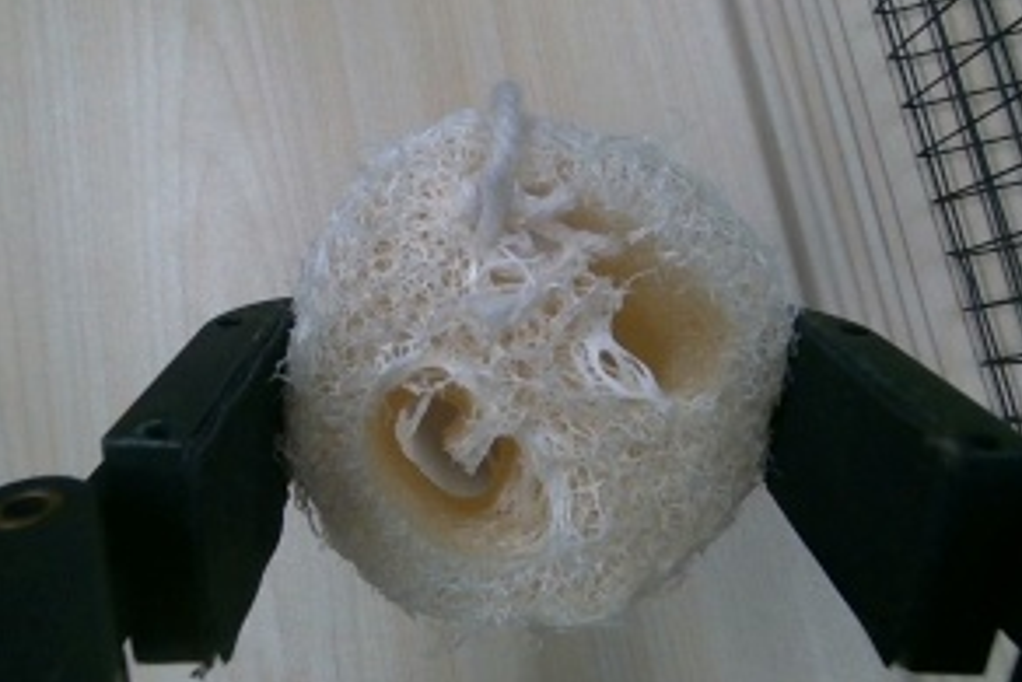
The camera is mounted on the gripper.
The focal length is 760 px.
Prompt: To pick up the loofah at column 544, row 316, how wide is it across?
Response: roughly 5.0 cm

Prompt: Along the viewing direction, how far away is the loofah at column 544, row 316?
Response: roughly 7.3 cm

